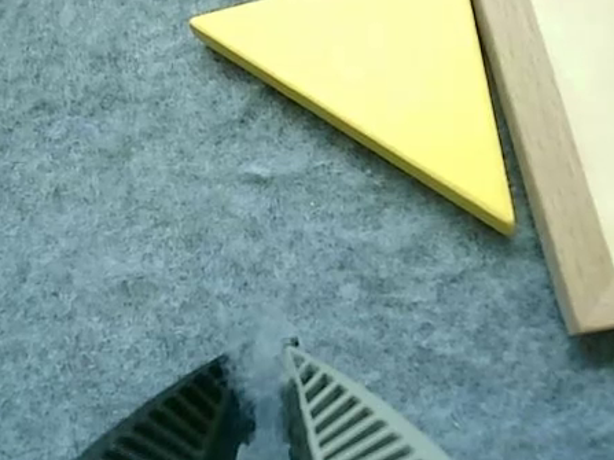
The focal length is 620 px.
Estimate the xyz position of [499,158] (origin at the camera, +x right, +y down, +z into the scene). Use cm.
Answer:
(4.2, -1.6, 14.0)

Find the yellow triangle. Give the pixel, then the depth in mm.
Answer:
(388, 62), 150 mm

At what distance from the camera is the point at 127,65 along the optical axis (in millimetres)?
178

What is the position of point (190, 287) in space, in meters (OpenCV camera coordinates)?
(-0.030, 0.015, 0.156)

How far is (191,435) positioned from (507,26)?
0.12 metres

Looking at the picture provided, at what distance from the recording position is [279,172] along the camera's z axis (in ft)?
0.52

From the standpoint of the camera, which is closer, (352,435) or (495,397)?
(352,435)

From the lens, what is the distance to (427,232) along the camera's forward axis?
0.15 meters

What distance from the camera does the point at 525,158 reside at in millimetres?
141

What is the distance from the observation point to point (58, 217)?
0.17 meters

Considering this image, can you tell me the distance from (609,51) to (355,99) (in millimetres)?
57

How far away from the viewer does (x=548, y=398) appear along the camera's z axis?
0.435ft

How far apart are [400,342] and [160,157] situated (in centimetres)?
8.0

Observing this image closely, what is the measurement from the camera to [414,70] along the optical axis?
0.487 ft

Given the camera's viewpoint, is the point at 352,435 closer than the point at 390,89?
Yes

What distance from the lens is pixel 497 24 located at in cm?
15.0

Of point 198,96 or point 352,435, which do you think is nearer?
point 352,435

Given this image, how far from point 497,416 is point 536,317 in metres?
0.02
